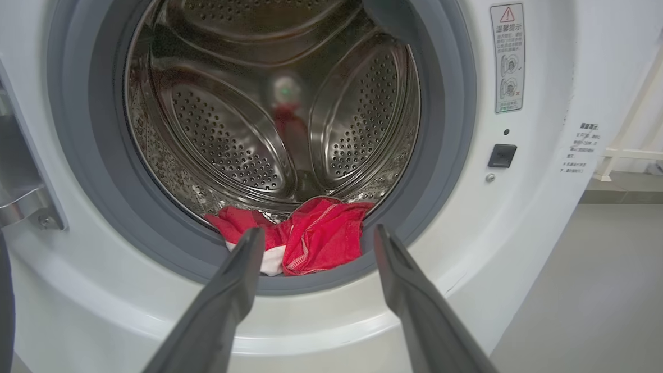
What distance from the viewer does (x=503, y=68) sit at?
222 mm

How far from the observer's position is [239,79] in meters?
0.54

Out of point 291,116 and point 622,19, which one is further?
point 291,116

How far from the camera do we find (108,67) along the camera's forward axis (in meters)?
0.21

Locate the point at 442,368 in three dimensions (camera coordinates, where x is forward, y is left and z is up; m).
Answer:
(0.057, -0.025, -0.040)

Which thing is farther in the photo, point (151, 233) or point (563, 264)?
point (563, 264)

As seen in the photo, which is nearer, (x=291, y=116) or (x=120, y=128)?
(x=120, y=128)

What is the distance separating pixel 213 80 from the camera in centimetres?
53.5

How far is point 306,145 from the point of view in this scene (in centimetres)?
59.7

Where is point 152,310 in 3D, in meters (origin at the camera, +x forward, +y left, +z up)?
(0.281, 0.193, -0.134)

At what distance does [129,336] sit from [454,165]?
0.37 meters

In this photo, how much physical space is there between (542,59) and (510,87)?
3.0 cm

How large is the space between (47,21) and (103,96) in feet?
0.18

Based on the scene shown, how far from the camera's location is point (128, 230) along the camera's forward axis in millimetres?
240

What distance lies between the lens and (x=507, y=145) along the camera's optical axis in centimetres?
25.1

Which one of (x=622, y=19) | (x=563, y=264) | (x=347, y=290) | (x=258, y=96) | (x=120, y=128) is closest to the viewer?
(x=622, y=19)

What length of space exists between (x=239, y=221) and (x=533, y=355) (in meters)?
0.68

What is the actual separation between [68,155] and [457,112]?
0.31m

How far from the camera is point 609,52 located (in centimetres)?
20.7

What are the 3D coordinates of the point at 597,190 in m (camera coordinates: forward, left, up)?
(1.269, -1.266, -0.018)

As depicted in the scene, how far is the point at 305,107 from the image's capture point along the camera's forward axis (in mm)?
565

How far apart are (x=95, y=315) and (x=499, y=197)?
0.42m

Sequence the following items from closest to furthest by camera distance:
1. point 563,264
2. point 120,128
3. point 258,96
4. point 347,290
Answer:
point 120,128 < point 347,290 < point 258,96 < point 563,264
